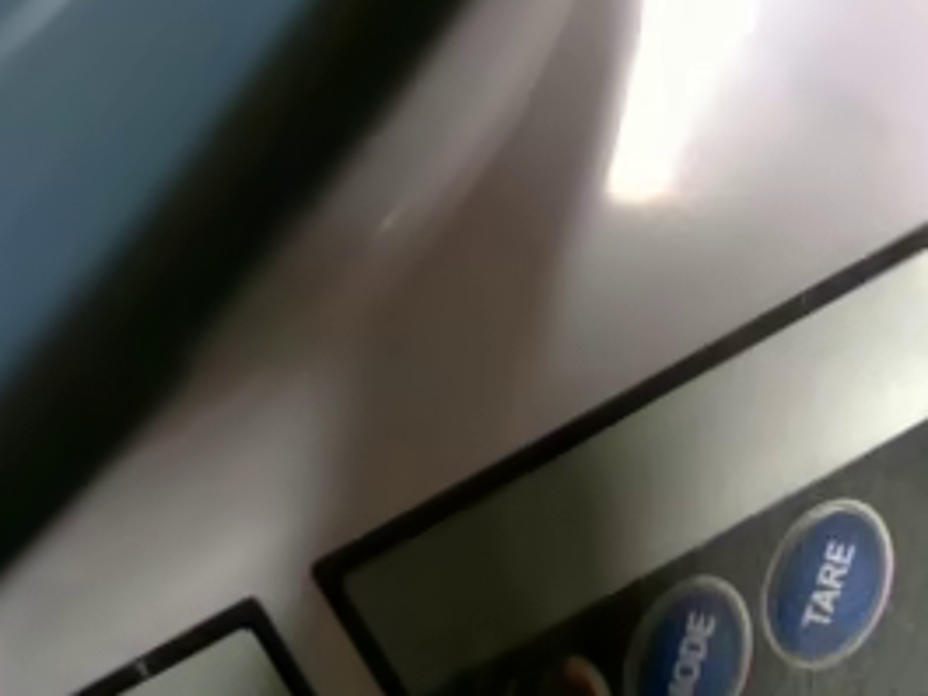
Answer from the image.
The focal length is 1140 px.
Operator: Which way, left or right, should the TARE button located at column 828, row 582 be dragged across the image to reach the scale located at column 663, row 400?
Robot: left
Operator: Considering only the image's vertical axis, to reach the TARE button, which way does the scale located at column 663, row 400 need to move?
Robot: down
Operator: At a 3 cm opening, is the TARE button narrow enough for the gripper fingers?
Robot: yes
